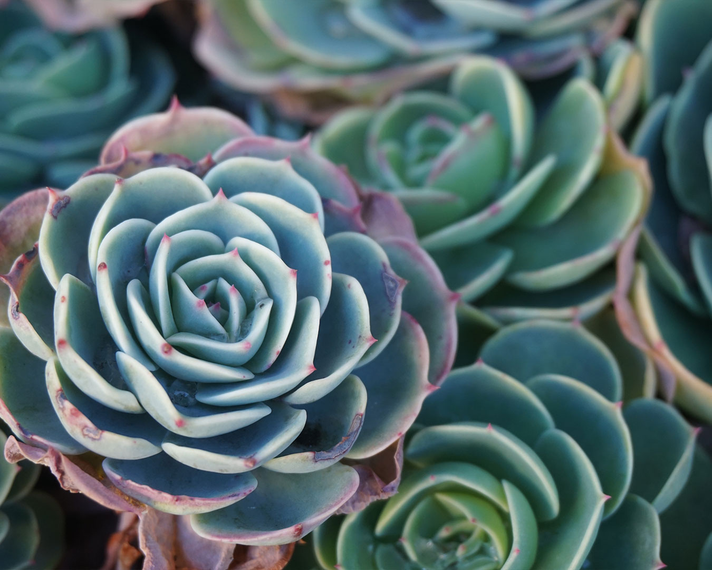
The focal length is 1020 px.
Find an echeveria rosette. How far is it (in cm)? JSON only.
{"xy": [503, 187], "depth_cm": 30.8}
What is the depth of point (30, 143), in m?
0.324
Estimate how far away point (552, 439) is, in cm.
25.4
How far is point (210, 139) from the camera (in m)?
0.264
